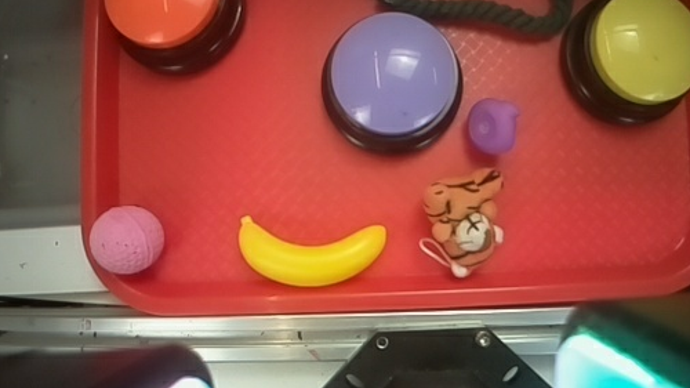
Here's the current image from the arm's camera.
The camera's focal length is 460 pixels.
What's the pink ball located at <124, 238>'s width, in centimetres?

4.3 cm.

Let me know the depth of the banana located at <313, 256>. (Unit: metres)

0.277 m.

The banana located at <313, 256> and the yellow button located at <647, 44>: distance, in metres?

0.245 m.

